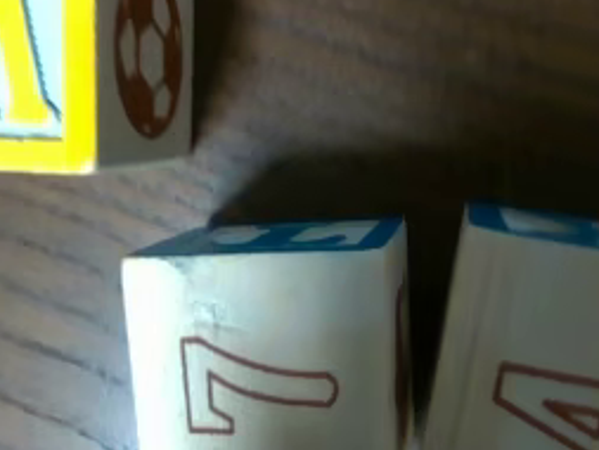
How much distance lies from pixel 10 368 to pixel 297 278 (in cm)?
6.7

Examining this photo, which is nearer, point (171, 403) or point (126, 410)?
point (171, 403)

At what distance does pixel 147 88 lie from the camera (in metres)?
0.095

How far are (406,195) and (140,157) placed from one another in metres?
0.036

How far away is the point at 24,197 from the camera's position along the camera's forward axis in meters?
0.118

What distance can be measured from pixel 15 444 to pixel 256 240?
0.064 m

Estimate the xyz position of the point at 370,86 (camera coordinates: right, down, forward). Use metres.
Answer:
(0.009, -0.018, 0.105)

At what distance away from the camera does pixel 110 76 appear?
0.279 ft

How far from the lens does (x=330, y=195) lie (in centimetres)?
10.8

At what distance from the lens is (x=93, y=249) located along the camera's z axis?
0.382 feet

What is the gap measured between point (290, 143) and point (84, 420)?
0.182ft

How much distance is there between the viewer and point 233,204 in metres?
0.111

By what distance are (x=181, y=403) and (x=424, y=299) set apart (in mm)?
40

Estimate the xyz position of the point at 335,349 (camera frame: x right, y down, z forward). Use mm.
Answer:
(3, 13, 78)

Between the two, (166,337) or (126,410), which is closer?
(166,337)

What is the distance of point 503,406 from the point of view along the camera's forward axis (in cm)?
7.6

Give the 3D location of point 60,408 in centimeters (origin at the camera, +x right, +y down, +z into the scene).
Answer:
(-3.9, 3.0, 12.0)

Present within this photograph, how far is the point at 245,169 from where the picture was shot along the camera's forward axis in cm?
11.0

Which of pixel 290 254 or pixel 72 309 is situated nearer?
pixel 290 254

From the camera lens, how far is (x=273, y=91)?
0.108 meters

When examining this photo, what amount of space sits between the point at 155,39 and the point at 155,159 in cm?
1.5
